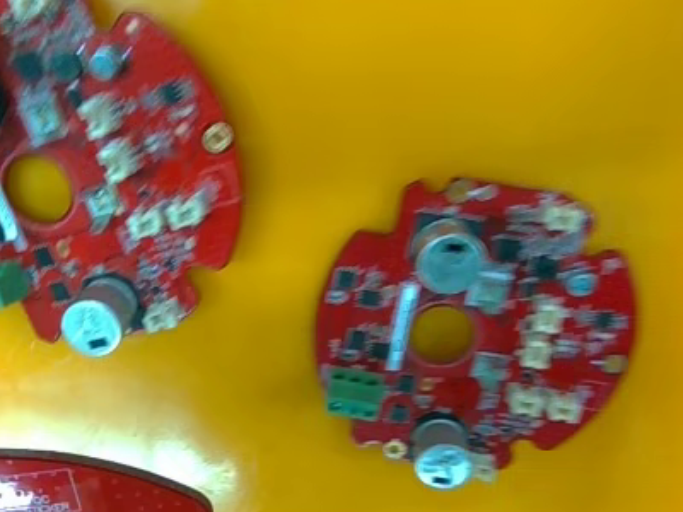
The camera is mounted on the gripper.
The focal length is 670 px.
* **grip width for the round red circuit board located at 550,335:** 94 mm
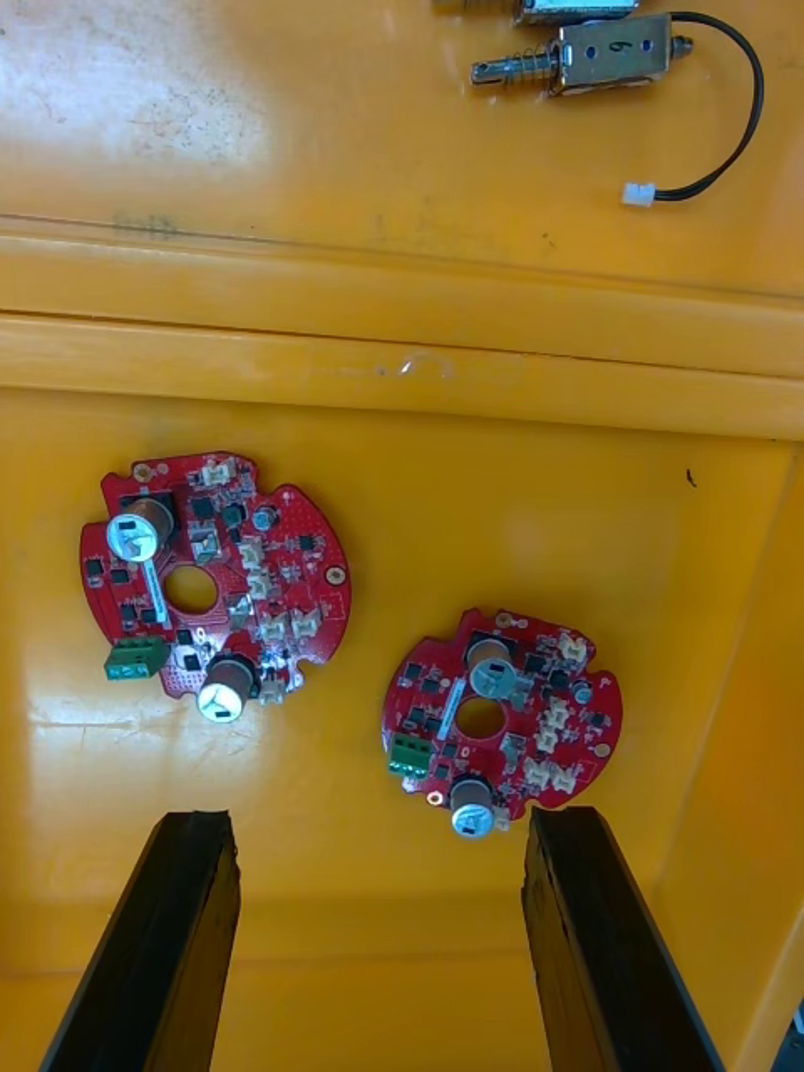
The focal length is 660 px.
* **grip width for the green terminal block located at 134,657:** 20 mm
